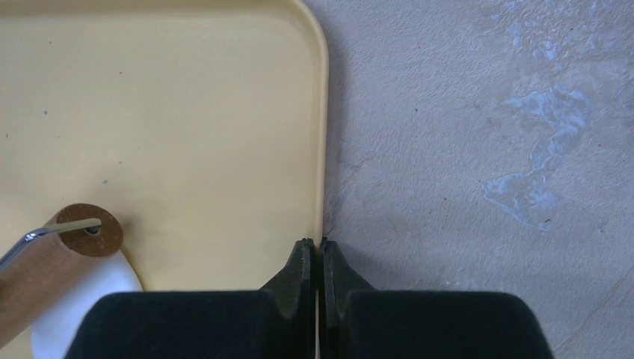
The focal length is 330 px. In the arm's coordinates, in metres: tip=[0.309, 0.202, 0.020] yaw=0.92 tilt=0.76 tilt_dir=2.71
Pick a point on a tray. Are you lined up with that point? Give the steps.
Tray: at (164, 96)
Going straight down, the gripper lands at: (321, 238)
Gap right in the picture ≈ -0.079 m
Gap up in the picture ≈ 0.068 m
Picture right, in the arm's axes = (cos(yaw), sin(yaw)) = (cos(0.92), sin(0.92)) = (0.606, 0.796)
Picture up, in the arm's axes = (-sin(yaw), cos(yaw)) = (-0.796, 0.606)
Move = gap right * picture right + gap up * picture up = -0.079 * (0.606, 0.796) + 0.068 * (-0.796, 0.606) = (-0.102, -0.022) m
Target = tip + move = (0.309, 0.202) + (-0.102, -0.022) = (0.207, 0.180) m
Length of the move = sqrt((-0.102)^2 + (-0.022)^2) = 0.104 m
Lined up (within 0.02 m)? 0.104 >= 0.02, so no
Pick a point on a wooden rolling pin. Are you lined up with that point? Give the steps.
Wooden rolling pin: at (60, 256)
Going straight down, the gripper lands at: (321, 238)
Gap right in the picture ≈ -0.103 m
Gap up in the picture ≈ -0.003 m
Picture right, in the arm's axes = (cos(yaw), sin(yaw)) = (cos(0.92), sin(0.92)) = (0.606, 0.796)
Picture up, in the arm's axes = (-sin(yaw), cos(yaw)) = (-0.796, 0.606)
Move = gap right * picture right + gap up * picture up = -0.103 * (0.606, 0.796) + (-0.003) * (-0.796, 0.606) = (-0.060, -0.084) m
Target = tip + move = (0.309, 0.202) + (-0.060, -0.084) = (0.249, 0.118) m
Length of the move = sqrt((-0.060)^2 + (-0.084)^2) = 0.103 m
Lined up (within 0.02 m)? 0.103 >= 0.02, so no
